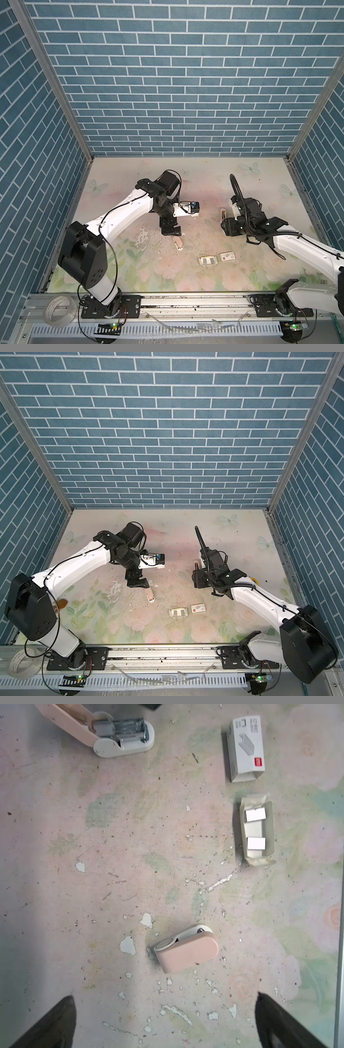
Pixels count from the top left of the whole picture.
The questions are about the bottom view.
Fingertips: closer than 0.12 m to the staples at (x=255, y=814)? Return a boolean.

False

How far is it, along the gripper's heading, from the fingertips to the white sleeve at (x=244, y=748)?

Around 7.3 in

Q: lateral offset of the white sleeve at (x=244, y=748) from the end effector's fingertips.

3.5 in to the right

